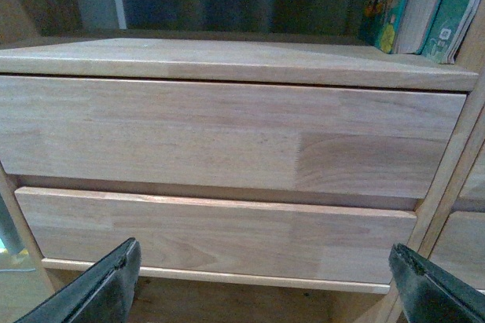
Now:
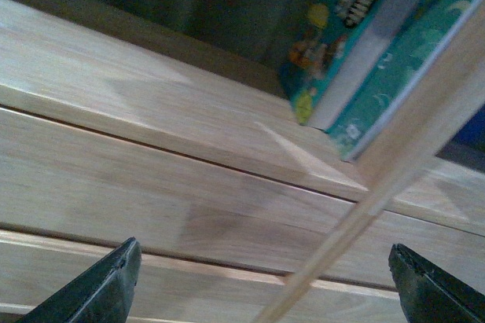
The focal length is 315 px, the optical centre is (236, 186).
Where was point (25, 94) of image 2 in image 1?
[167, 65]
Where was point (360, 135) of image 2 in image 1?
[453, 31]
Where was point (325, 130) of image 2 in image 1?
[417, 52]
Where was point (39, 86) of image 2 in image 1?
[174, 61]
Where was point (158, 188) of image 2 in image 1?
[269, 122]
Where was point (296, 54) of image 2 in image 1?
[371, 6]
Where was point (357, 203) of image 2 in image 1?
[469, 94]
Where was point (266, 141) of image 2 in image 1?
[356, 64]
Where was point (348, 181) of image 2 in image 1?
[452, 72]
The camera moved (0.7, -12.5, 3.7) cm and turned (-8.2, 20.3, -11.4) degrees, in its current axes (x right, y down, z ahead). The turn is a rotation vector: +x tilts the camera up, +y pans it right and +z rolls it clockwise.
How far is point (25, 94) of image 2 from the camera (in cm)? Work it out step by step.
In image 1: (167, 65)
Lens distortion: small
Corrected for the turn = (167, 65) rotated by (8.2, -20.3, 11.4) degrees = (62, -41)
Parallax in y = -41 − 94 = -135 px
Pixels from centre = -41 − 186 = -227 px
Depth = (focal length × move down − pixels from centre × move ahead) ÷ parallax = (315 × (-12.5) − (-227) × 3.7) ÷ (-135) = (-3937.5 − (-839.9)) ÷ (-135) = -3097.6 ÷ (-135) = 22.9 cm
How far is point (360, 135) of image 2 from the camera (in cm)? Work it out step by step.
In image 1: (453, 31)
Lens distortion: small
Corrected for the turn = (453, 31) rotated by (8.2, -20.3, 11.4) degrees = (351, 36)
Parallax in y = 36 − 135 = -99 px
Pixels from centre = 36 − 186 = -150 px
Depth = (focal length × move down − pixels from centre × move ahead) ÷ parallax = (315 × (-12.5) − (-150) × 3.7) ÷ (-99) = (-3937.5 − (-555)) ÷ (-99) = -3382.5 ÷ (-99) = 34.2 cm
